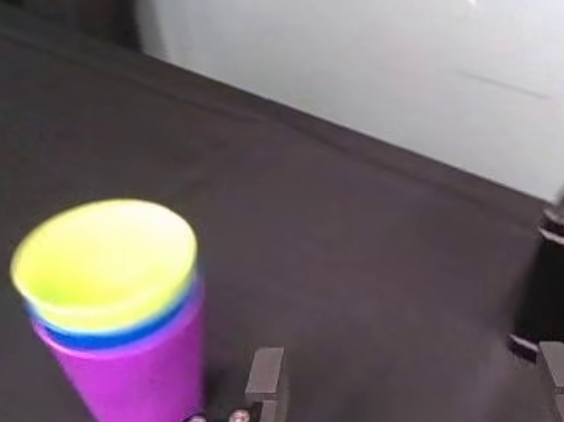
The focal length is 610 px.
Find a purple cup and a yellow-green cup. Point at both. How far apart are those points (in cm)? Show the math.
Purple cup: at (139, 388), depth ≈ 23.8 cm
Yellow-green cup: at (105, 265), depth ≈ 25.6 cm
Gap across the image ≈ 5.2 cm
Depth gap = 25.6 - 23.8 = 1.8 cm
Total distance = √(gap across the image² + depth gap²) = √(5.2² + 1.8²) = 5.5 cm
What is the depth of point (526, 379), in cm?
31.9
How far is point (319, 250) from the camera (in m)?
0.394
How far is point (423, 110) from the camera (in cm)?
79.6
